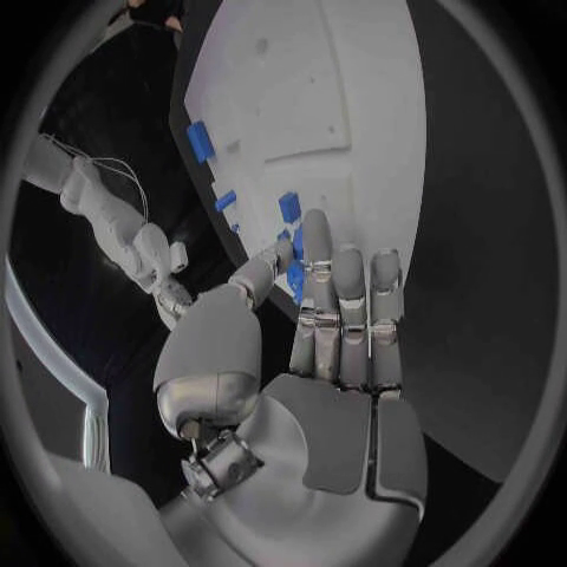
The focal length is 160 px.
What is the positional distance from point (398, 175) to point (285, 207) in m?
0.10

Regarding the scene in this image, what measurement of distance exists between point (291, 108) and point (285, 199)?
0.07 m

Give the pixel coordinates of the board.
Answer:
(319, 83)

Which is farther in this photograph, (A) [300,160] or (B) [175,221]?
(B) [175,221]

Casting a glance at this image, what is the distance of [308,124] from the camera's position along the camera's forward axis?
0.10 meters

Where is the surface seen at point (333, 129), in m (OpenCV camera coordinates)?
(0.033, -0.088, 0.092)

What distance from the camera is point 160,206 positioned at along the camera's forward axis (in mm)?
762

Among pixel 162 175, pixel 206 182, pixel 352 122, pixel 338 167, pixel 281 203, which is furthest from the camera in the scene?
pixel 162 175

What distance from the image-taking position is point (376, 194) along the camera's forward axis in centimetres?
10.5

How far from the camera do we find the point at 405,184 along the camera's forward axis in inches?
3.35

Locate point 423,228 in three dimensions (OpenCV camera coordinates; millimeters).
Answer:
(101, -33, 91)

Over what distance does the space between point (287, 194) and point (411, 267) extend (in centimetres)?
13.0

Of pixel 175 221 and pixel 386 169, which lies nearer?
pixel 386 169

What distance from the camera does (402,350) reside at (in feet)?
0.57

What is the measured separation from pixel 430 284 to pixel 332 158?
0.12 meters

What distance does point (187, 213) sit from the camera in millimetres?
905

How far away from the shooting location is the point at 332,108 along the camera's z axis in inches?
3.25

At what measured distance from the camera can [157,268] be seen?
0.927 ft
